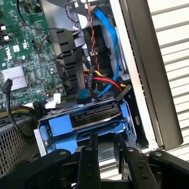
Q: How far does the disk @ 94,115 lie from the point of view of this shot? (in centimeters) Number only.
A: 20.3
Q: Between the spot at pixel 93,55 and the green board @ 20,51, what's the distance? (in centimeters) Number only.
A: 17.8
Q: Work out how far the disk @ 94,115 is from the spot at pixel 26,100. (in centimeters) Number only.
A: 19.3
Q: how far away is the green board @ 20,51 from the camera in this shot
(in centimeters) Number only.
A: 32.7
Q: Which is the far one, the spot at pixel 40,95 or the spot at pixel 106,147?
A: spot at pixel 40,95
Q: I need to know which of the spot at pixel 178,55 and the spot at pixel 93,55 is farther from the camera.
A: spot at pixel 178,55
